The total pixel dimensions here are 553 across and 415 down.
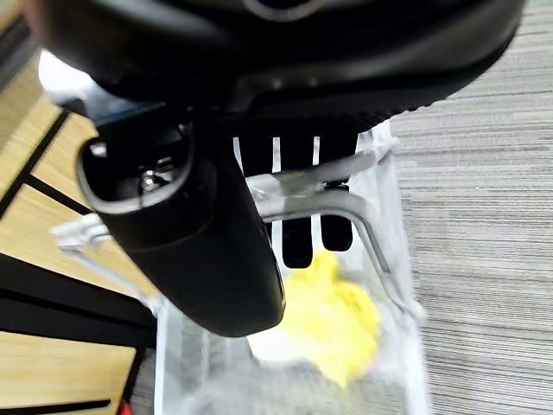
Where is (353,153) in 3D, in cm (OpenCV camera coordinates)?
(3.1, -2.5, 10.3)

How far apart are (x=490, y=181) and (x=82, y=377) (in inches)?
37.57

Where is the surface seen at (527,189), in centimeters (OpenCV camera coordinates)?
(57.4, -5.8, 59.5)

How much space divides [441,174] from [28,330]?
2.916ft

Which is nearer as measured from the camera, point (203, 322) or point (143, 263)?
point (143, 263)

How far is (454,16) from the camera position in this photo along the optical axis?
4.1 cm

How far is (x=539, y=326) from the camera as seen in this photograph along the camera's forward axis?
0.478 meters

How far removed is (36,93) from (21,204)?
17.1 centimetres

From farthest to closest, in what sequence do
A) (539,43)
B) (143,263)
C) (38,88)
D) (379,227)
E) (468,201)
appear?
(539,43) > (468,201) > (38,88) > (379,227) > (143,263)

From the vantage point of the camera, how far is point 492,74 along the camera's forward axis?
766 mm

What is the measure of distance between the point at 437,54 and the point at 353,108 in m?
0.017

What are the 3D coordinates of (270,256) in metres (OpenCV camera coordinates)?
(-0.002, 0.013, 0.086)

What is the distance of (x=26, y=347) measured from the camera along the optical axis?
38.6 centimetres

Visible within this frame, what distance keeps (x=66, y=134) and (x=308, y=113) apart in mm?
540

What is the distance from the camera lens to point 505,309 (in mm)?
505

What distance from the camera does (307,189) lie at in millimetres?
99

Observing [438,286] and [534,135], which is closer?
[438,286]

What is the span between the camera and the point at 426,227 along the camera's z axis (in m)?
0.618

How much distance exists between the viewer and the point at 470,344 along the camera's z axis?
496 millimetres

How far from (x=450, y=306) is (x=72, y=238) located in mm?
631

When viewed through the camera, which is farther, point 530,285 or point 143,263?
point 530,285

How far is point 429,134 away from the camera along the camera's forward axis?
73.5cm

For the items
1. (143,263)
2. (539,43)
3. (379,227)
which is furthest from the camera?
(539,43)
